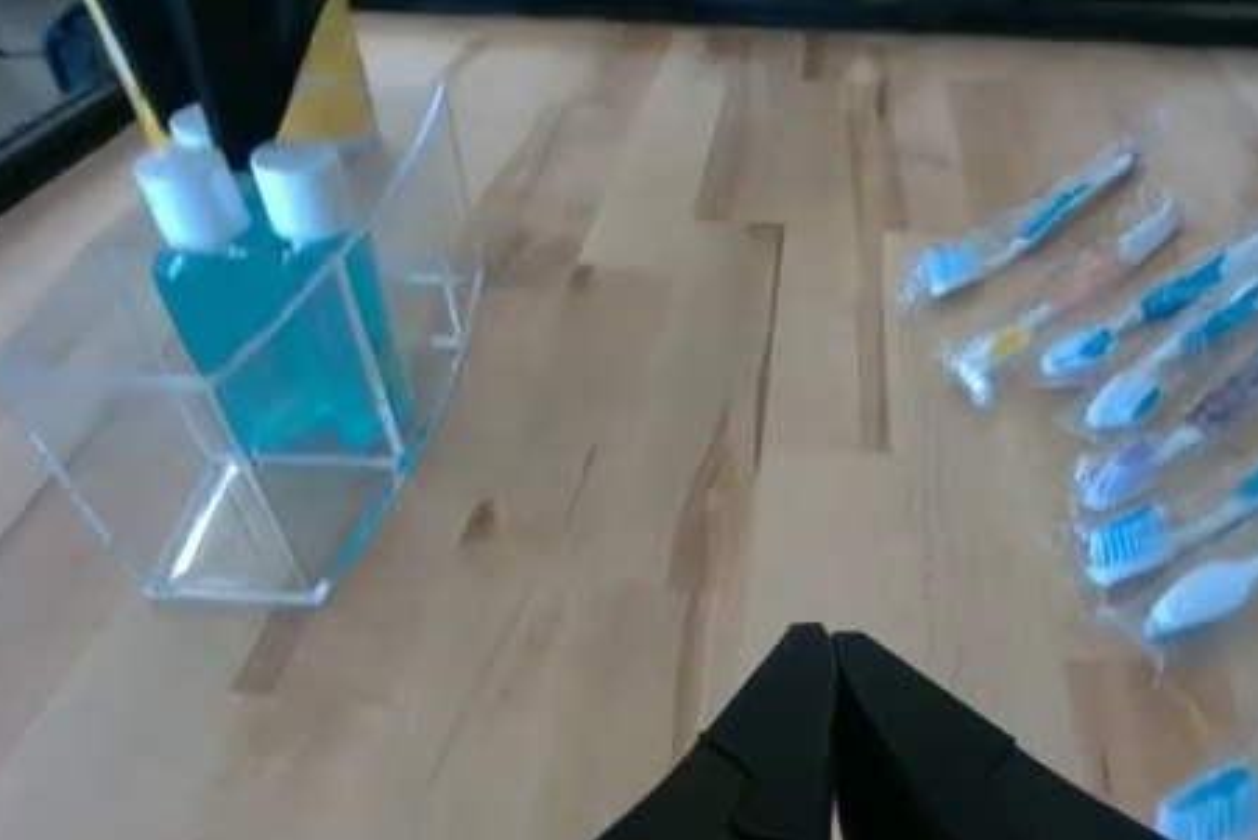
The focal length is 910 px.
Operator: I want the one farther from the camera, the white cap at pixel (185,180) or the blue toothbrush at pixel (1220,816).
[1] the blue toothbrush
[2] the white cap
Robot: 2
Operator: Give me the width of the white cap at pixel (185,180), please.
[1] 44 millimeters
[2] 23 millimeters
Robot: 2
Operator: Give me the direct distance from the white cap at pixel (185,180) to the blue toothbrush at pixel (1220,816).
[1] 298 millimeters
[2] 182 millimeters
Robot: 1
